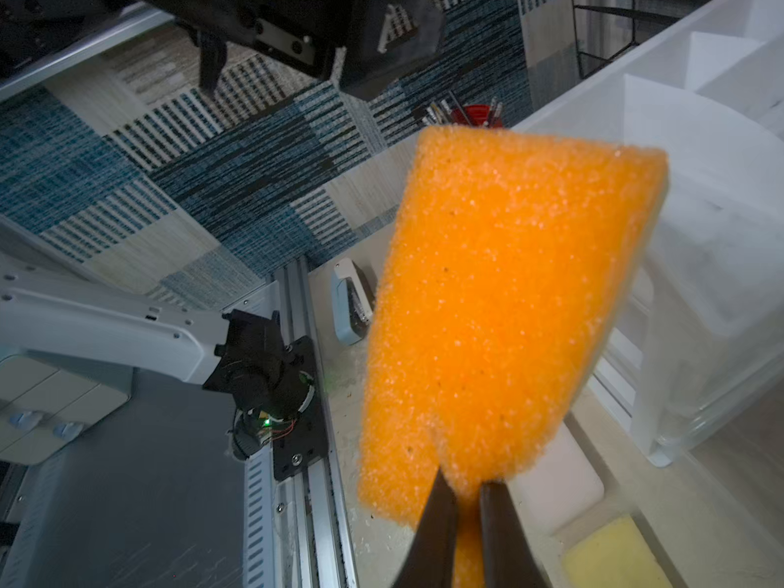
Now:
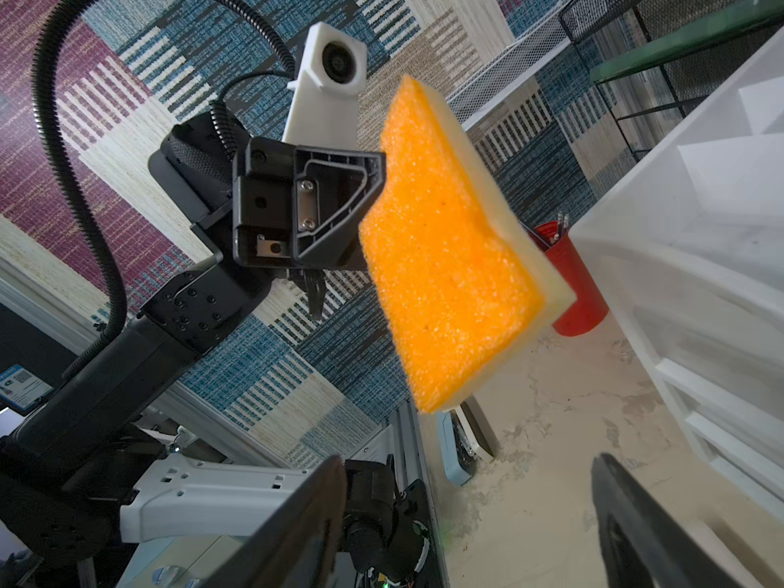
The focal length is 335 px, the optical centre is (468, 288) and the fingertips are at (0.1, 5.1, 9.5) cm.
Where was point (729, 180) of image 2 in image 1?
[654, 125]
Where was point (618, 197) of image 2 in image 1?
[558, 111]
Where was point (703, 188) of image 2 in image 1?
[631, 124]
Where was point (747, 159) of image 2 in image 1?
[674, 110]
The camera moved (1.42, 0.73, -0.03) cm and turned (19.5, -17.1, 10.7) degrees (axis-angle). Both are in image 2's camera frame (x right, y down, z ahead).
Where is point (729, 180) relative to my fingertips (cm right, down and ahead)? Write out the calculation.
In image 1: (654, 125)
Lens distortion: small, but non-square pixels can throw off triangulation
Depth by eye ≈ 22.4 cm
Right of the camera ≈ 17.5 cm
Down from the camera ≈ -6.7 cm
From the fingertips = (right, down, depth) − fingertips = (17.5, -6.7, 22.4) − (0.1, 5.1, 9.5) = (17.4, -11.8, 12.9) cm
Between the fingers? no
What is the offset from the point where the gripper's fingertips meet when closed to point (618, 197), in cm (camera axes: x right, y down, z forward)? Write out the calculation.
In image 1: (558, 111)
Lens distortion: small, but non-square pixels can throw off triangulation
Depth by eye ≈ 23.5 cm
Right of the camera ≈ 10.5 cm
Down from the camera ≈ -5.9 cm
From the fingertips = (right, down, depth) − fingertips = (10.5, -5.9, 23.5) − (0.1, 5.1, 9.5) = (10.4, -11.0, 14.0) cm
Between the fingers? no
